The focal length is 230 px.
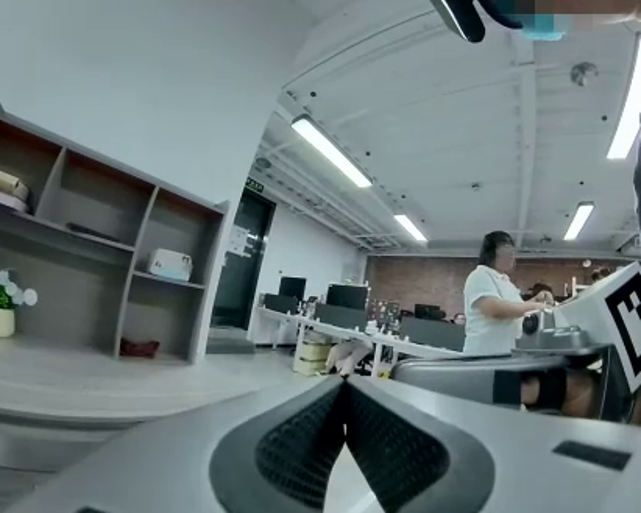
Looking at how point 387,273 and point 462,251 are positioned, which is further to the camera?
point 387,273

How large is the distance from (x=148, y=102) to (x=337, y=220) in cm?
423.0

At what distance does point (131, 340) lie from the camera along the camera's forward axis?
2.247 feet

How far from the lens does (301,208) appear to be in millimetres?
4424

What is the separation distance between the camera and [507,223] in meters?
3.422

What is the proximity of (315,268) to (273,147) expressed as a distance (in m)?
2.705

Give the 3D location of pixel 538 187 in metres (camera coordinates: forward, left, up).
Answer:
(2.344, -2.930, 0.966)

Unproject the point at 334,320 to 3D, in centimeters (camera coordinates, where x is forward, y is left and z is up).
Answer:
(292.2, -17.6, -82.4)

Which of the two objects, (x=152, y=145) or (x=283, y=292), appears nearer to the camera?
(x=152, y=145)

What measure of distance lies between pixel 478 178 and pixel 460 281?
2443 millimetres

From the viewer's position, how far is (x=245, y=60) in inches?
39.12

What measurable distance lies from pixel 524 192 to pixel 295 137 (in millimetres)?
2961

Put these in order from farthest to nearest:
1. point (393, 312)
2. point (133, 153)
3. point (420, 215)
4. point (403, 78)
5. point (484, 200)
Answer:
point (420, 215), point (484, 200), point (393, 312), point (403, 78), point (133, 153)

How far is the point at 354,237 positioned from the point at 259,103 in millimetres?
4136

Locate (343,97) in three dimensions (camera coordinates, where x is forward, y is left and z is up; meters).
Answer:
(2.046, -0.208, 1.573)

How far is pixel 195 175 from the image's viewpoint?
0.887 meters

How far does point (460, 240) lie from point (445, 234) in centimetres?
37.3

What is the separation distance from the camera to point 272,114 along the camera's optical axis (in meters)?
2.388

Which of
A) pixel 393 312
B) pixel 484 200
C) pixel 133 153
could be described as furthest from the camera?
pixel 484 200

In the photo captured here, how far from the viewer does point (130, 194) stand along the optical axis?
690mm

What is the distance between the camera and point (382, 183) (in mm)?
3414

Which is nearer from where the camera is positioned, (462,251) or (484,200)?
(484,200)

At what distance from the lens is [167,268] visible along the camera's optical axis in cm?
73.0
